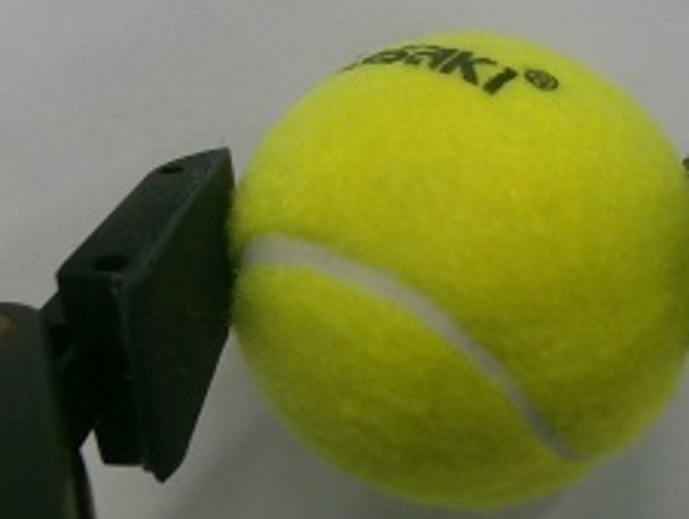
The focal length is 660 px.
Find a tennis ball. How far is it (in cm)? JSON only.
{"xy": [471, 248], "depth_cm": 7.5}
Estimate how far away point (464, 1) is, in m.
0.140
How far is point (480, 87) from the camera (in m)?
0.084
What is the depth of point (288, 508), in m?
0.119
